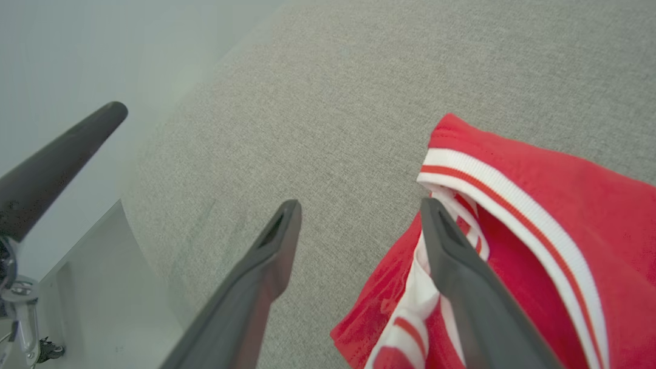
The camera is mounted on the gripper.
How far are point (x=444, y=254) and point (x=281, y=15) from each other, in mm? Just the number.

448

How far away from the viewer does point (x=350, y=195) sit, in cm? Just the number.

22.2

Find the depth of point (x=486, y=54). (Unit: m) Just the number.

0.231

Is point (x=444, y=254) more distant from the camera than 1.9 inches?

yes

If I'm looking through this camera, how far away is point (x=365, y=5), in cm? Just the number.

34.3

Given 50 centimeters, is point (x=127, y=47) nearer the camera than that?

no

